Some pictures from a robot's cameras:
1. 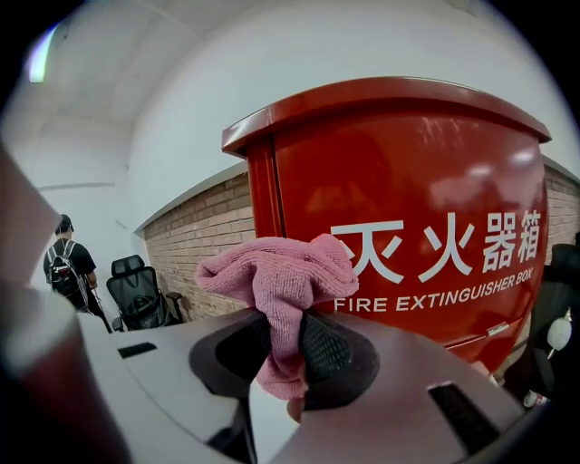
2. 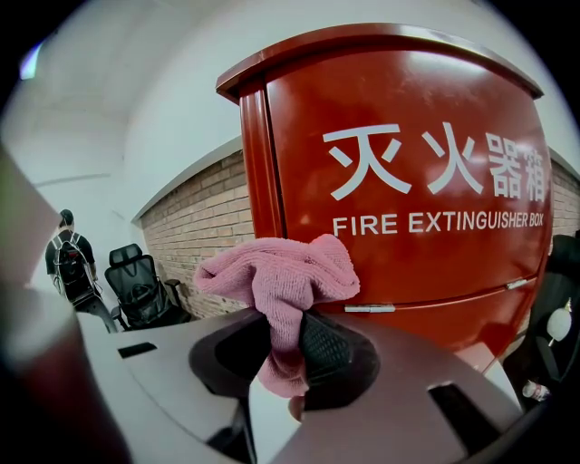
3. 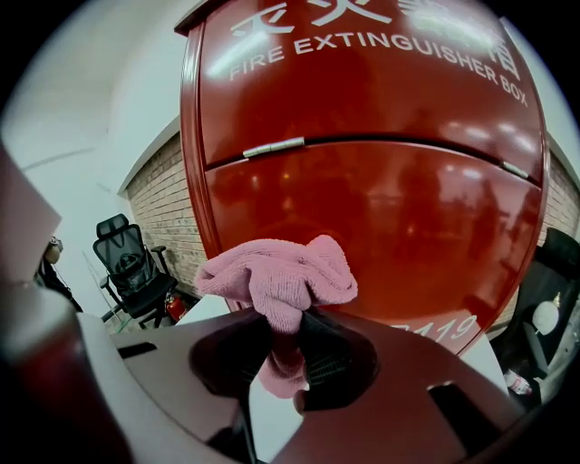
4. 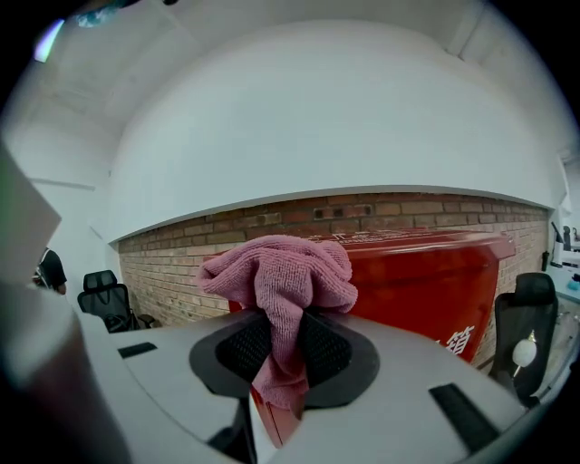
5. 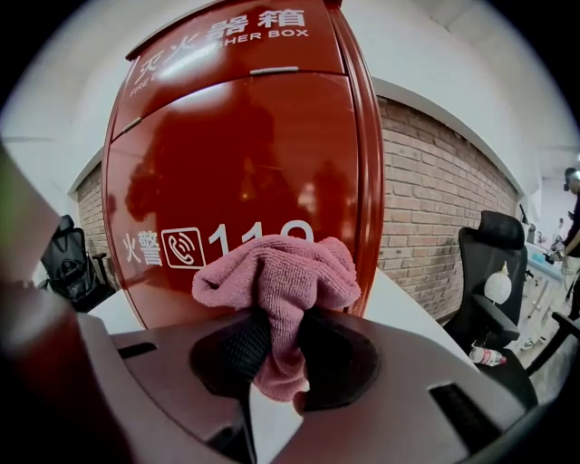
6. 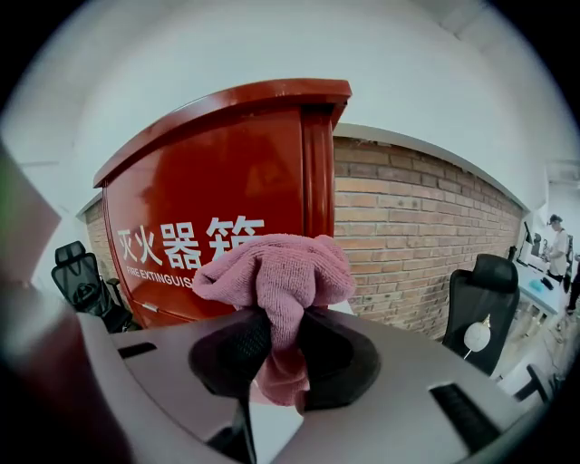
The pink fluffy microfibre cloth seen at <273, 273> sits 0.079 metres from the camera.
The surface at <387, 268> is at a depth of 0.548 metres.
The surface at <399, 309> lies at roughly 0.598 metres from the camera.
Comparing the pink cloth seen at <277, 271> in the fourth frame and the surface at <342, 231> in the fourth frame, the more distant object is the surface at <342, 231> in the fourth frame.
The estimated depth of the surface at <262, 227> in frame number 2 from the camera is 0.100 metres.
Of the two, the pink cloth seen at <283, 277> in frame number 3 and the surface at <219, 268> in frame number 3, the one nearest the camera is the pink cloth seen at <283, 277> in frame number 3.
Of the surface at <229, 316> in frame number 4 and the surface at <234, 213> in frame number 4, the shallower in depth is the surface at <229, 316> in frame number 4.
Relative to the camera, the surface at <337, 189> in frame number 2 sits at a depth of 0.075 metres.
